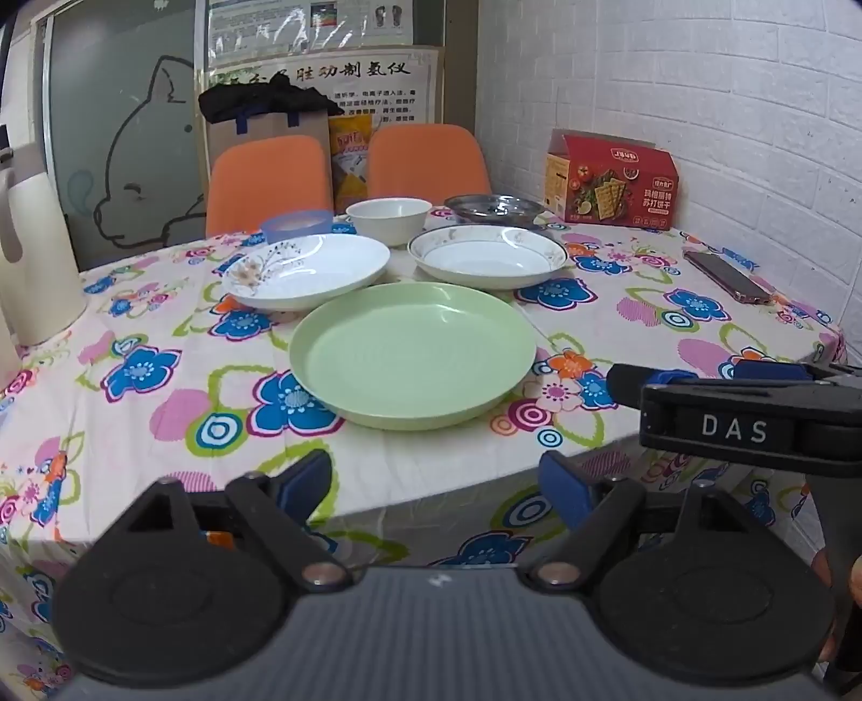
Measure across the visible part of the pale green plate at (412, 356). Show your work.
Actual size ≈ 17.6 cm
Edge pixels: (289, 356), (535, 356)
Size in pixels = 535 - 289 = 246 px
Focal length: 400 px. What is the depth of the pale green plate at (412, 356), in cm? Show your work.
Depth = focal length * actual size / size in pixels = 400 * 17.6 / 246 = 28.6 cm
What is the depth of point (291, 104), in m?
1.055
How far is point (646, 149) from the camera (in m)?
0.600
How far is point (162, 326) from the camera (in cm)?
34.2
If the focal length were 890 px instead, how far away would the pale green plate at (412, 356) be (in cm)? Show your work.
Depth = focal length * actual size / size in pixels = 890 * 17.6 / 246 = 63.7 cm
